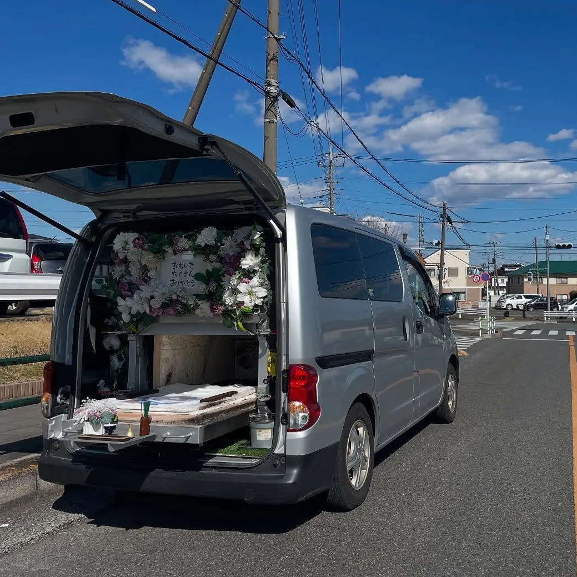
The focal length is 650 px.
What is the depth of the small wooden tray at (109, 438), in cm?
393.9
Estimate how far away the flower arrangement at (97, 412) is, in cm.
415.6
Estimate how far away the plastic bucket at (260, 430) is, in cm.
414.5
